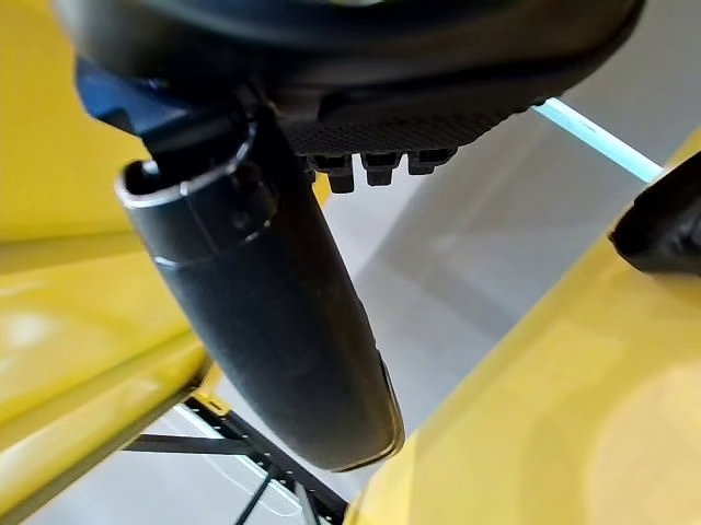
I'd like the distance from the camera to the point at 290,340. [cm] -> 6.3 centimeters
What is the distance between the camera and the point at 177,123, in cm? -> 5.1 centimeters
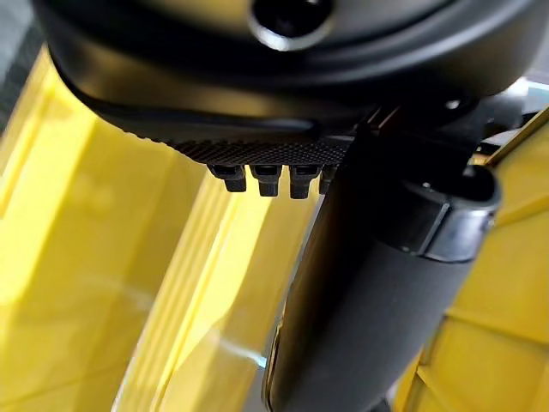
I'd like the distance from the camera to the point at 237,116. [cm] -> 6.0 centimeters
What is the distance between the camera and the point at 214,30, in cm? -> 4.5 centimeters
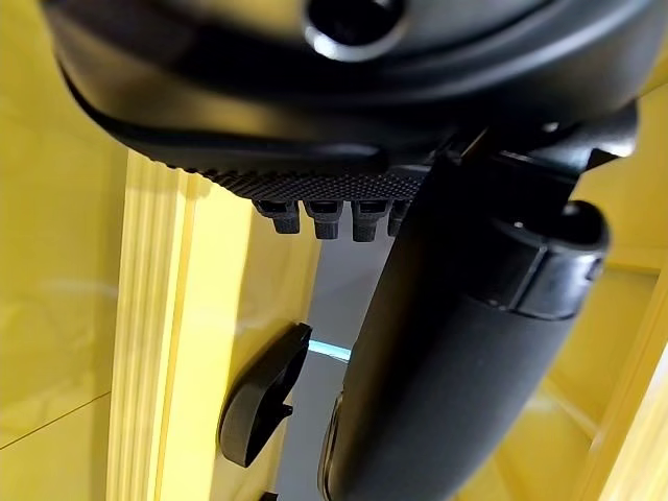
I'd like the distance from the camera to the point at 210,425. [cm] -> 34.3 centimeters
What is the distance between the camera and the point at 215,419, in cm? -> 35.1 centimeters
